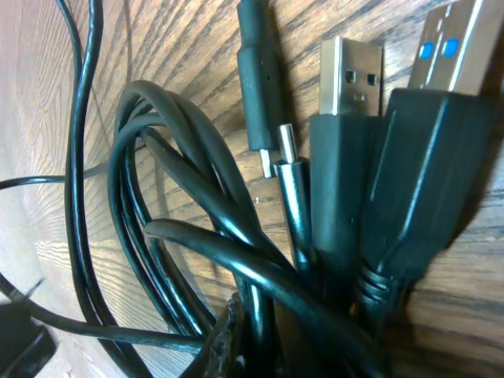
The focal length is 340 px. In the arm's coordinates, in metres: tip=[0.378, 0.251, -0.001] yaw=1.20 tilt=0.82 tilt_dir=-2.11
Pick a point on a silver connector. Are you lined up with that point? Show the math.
Silver connector: at (463, 24)
Where the gripper would land if lowered straight down: (290, 298)
Offset right in the image ≈ 0.038 m
Offset up in the image ≈ 0.070 m
Image right, in the arm's axes = (cos(yaw), sin(yaw)) = (cos(1.20), sin(1.20)) = (0.362, 0.932)
Image up, in the arm's axes = (-sin(yaw), cos(yaw)) = (-0.932, 0.362)
Move = offset right × image right + offset up × image up = 0.038 × (0.362, 0.932) + 0.070 × (-0.932, 0.362) = (-0.051, 0.061) m
New position = tip + move = (0.378, 0.251) + (-0.051, 0.061) = (0.327, 0.312) m
Distance to move = √((-0.051)² + 0.061²) = 0.080 m
Lined up (within 0.02 m)? 0.080 ≥ 0.02, so no
